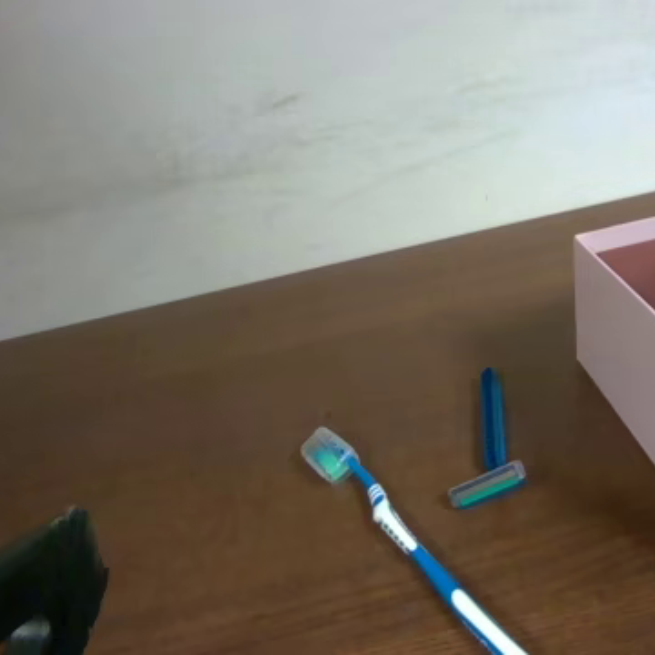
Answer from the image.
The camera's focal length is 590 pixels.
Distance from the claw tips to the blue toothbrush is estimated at 26.4cm.
